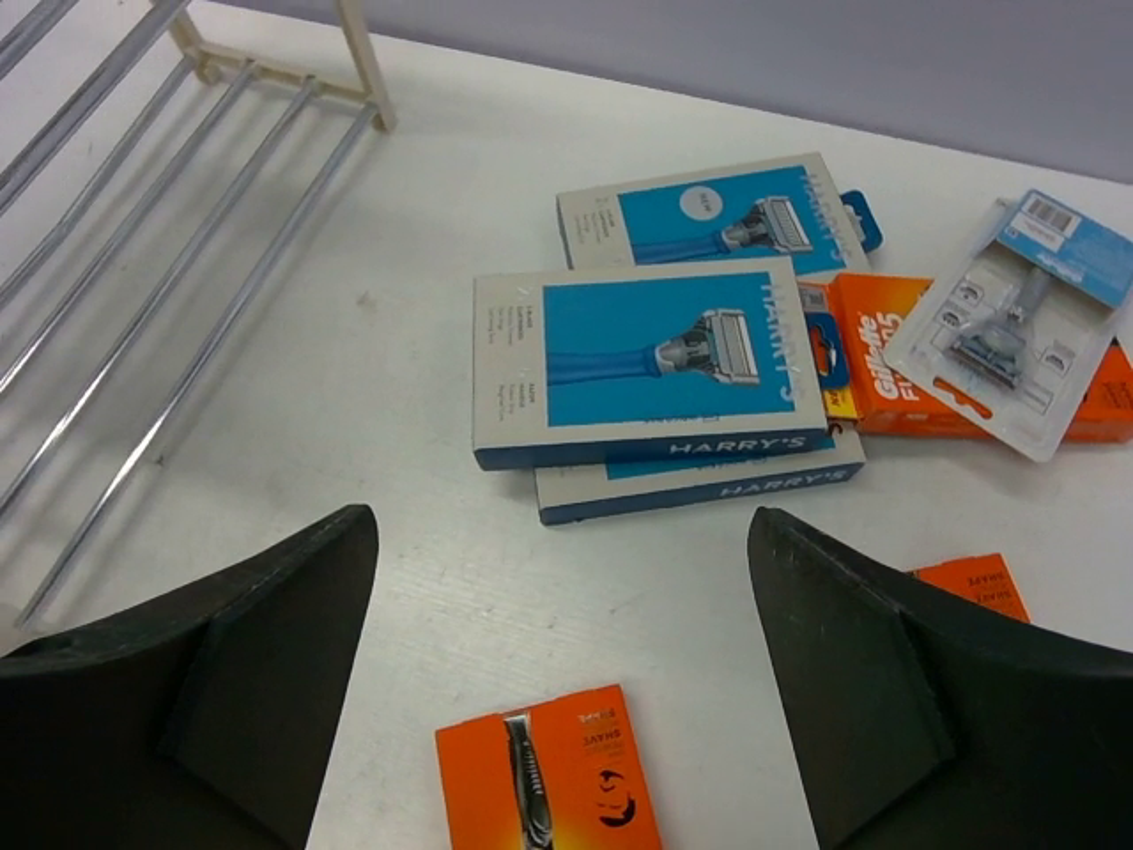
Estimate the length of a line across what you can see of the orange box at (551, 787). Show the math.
Physical size ≈ 9.8 cm
Edges: (448, 814), (640, 765)
Apparent size = √((640 - 448)² + (814 - 765)²) = 198 px
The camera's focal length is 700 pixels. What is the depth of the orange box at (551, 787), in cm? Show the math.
Distance = focal length × physical size / apparent size = 700 × 9.8 / 198 = 34.6 cm
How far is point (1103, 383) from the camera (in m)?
0.407
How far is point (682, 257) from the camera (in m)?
0.457
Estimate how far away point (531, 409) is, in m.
0.380
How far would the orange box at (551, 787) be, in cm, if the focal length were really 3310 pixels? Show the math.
Distance = focal length × physical size / apparent size = 3310 × 9.8 / 198 = 163.8 cm
